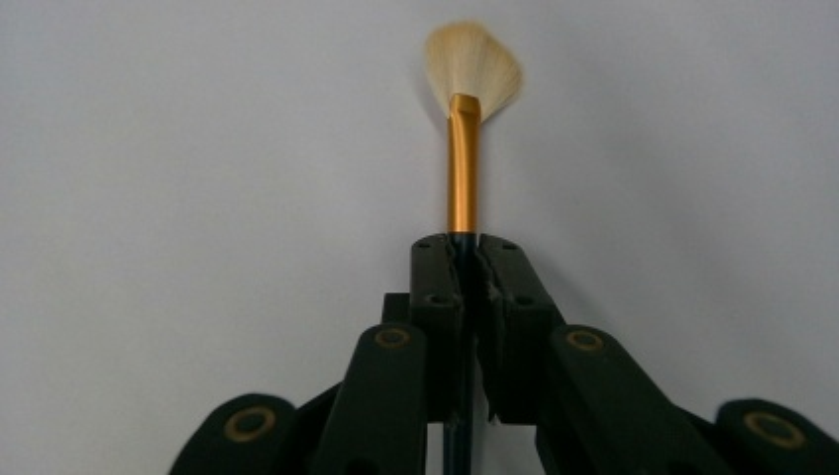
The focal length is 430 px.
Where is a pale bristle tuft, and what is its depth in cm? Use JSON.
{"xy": [473, 68], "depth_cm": 9.4}
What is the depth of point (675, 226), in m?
0.109
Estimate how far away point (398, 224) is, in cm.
11.2
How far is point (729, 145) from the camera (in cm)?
11.1
